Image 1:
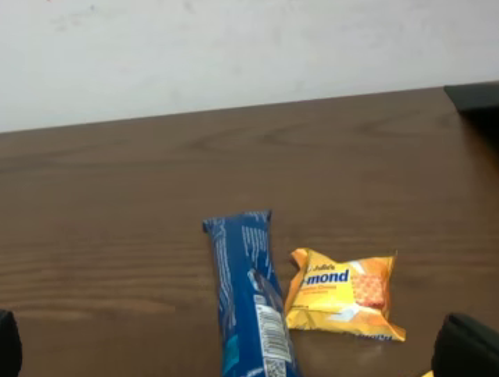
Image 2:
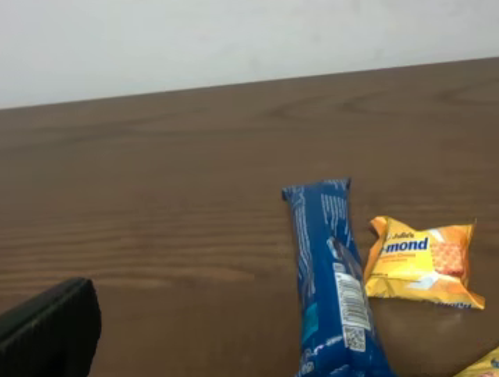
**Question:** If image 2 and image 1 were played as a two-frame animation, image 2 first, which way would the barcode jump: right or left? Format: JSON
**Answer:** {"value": "left"}

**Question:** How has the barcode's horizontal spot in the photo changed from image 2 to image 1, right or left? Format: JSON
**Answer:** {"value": "left"}

